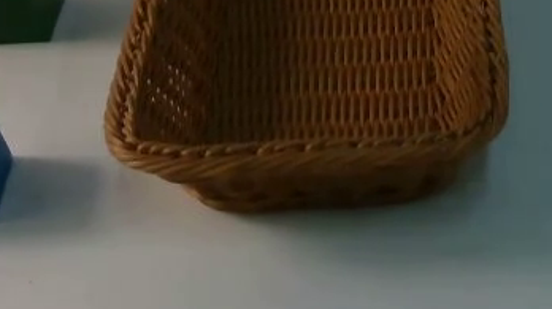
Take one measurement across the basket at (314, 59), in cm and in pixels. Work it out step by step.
Real size ≈ 19.4 cm
Opposite edges: (129, 28), (498, 7)
Size in the image = √((498 - 129)² + (28 - 7)²) = 370 px
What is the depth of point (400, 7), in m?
0.609
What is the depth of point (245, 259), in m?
0.493
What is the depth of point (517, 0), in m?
0.619
